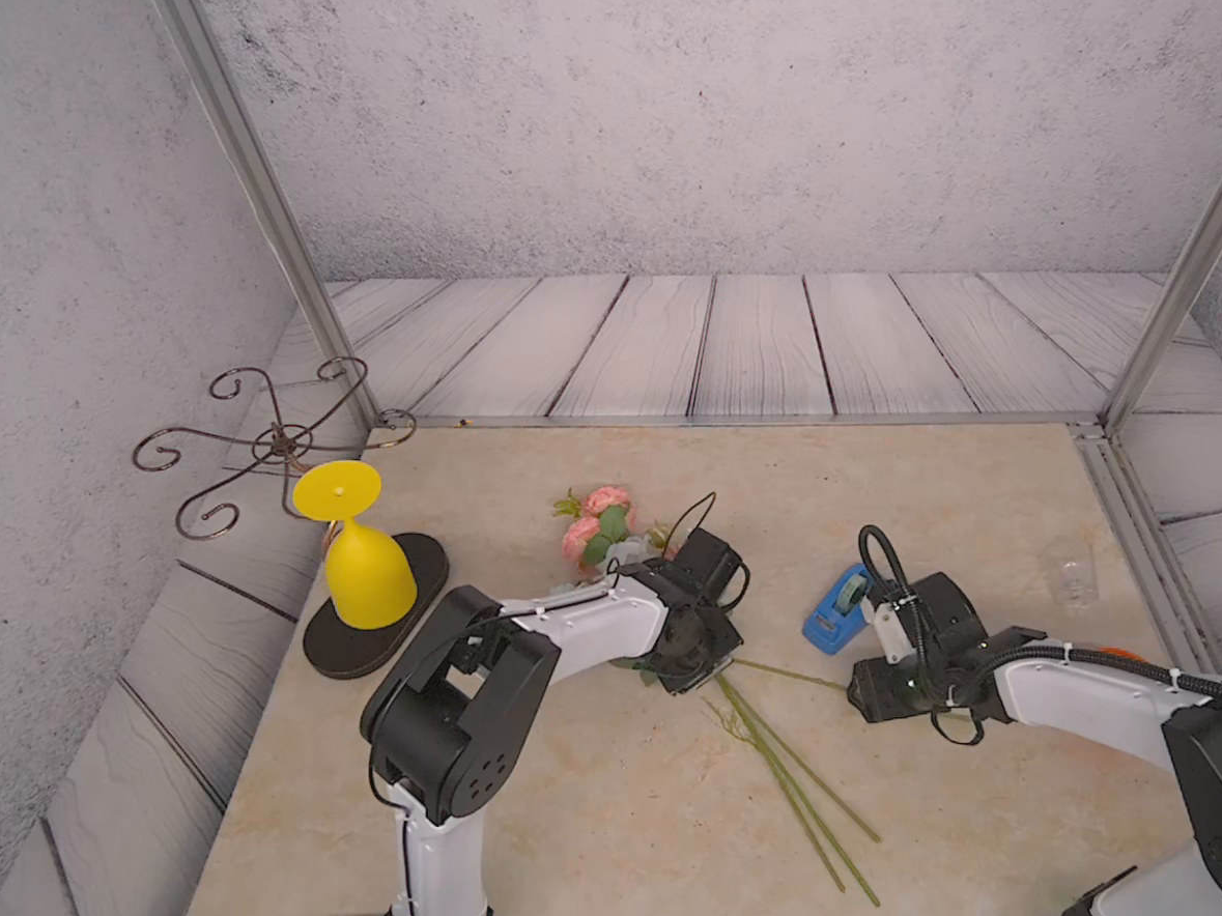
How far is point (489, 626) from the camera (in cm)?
55.3
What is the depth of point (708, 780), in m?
0.875
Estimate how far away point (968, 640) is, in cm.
73.9
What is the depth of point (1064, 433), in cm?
123.2
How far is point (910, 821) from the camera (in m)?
0.846
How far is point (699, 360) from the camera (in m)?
1.195
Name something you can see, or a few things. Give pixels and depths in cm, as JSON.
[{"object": "wrought iron scroll stand", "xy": [283, 442], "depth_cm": 77.4}, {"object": "yellow plastic goblet", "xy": [367, 577], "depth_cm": 77.0}]
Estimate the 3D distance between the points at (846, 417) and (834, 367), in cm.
10.2
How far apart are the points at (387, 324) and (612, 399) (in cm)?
34.7
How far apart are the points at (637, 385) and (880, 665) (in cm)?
59.8
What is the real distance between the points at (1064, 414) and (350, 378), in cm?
112.5
